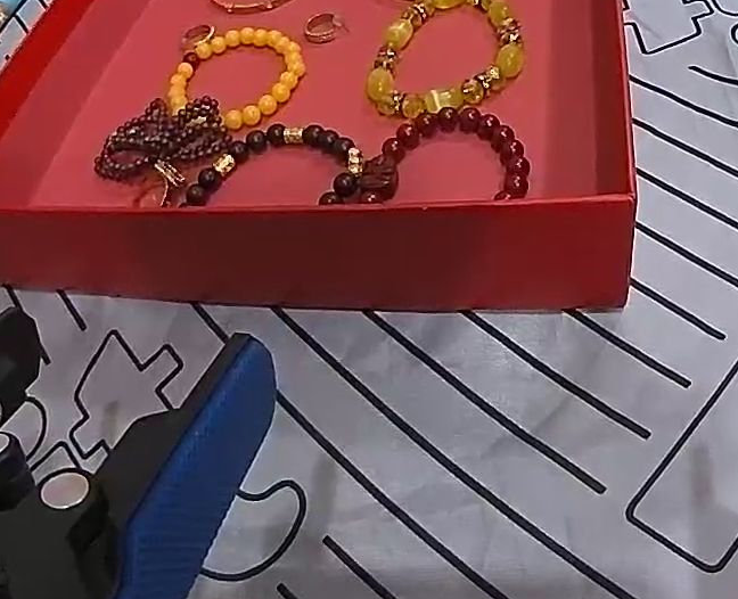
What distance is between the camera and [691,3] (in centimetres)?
25.0

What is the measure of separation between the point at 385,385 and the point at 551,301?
5.2cm

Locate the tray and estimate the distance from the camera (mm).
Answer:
[301, 253], 190 mm

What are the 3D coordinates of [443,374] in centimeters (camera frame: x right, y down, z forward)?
(2.0, 2.1, 19.6)

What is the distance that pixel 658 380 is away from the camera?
0.585 feet

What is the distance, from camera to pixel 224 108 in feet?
0.918

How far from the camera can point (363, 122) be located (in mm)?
257

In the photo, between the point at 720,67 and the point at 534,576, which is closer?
the point at 534,576

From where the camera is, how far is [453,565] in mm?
169

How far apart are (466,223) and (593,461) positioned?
0.070m

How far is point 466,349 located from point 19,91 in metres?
0.212

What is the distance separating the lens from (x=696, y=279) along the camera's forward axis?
19.0 cm

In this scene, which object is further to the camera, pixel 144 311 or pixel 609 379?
pixel 144 311

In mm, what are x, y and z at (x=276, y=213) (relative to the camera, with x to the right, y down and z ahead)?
(-23, -21, 176)

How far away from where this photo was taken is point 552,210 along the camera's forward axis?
0.158 m

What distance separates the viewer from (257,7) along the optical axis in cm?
31.0

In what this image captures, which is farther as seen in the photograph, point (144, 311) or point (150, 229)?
point (144, 311)
